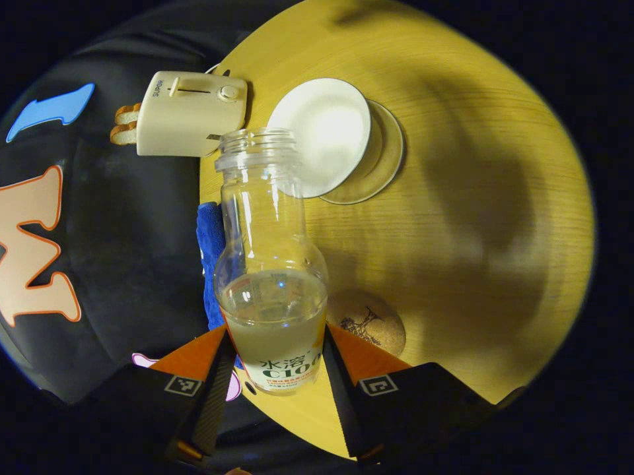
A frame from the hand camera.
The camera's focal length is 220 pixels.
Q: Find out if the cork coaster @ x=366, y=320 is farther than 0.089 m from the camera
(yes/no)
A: yes
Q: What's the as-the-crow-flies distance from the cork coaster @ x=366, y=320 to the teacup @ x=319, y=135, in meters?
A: 0.161
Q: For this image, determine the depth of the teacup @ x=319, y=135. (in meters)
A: 0.135
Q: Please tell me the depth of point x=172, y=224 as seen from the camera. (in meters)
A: 0.382
